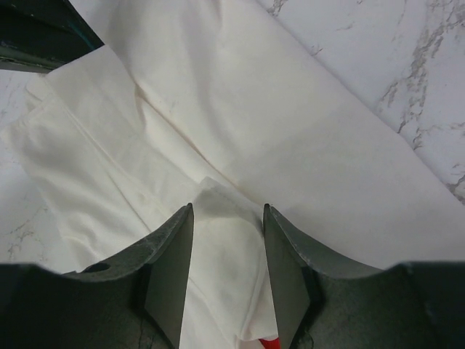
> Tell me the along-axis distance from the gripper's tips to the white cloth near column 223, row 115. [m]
0.065 metres from the fingertips.
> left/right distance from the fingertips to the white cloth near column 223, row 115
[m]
Roughly 0.003 metres left for the white cloth near column 223, row 115.
